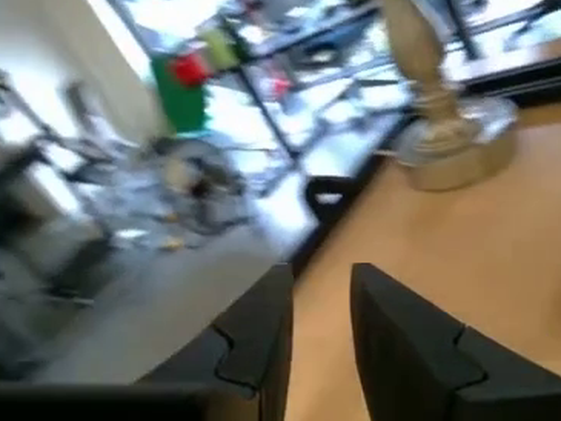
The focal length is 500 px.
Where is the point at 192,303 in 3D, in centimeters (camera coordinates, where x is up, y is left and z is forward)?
(-46.9, 44.3, 253.1)

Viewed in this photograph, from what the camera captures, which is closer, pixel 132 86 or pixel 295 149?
pixel 295 149

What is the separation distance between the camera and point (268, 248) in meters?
2.59

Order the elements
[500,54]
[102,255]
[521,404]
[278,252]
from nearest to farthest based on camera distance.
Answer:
[521,404], [500,54], [278,252], [102,255]

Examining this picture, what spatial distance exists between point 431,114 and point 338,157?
8.396 ft

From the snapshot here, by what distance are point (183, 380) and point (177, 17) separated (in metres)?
4.78

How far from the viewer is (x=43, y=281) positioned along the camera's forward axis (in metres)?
3.30

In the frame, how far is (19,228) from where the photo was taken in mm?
3405

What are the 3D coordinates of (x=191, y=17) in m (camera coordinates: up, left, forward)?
(1.711, 0.792, 4.375)

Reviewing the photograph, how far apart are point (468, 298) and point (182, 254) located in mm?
2818

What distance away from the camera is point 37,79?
397.6 cm

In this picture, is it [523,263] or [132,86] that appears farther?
[132,86]

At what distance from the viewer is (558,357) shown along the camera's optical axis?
1.017ft

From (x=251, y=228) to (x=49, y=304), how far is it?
1.53 metres

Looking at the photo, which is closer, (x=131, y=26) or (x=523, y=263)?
(x=523, y=263)

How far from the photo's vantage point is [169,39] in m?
4.54

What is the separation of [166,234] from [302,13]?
5.736ft

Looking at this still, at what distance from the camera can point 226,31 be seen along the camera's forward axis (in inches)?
101.45

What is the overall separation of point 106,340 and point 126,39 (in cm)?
293.2

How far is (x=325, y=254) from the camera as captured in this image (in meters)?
0.54

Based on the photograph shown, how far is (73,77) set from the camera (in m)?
4.17

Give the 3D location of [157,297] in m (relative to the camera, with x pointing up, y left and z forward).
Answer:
(-0.483, 0.686, 2.788)

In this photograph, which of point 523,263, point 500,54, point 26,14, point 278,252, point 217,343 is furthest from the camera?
point 26,14
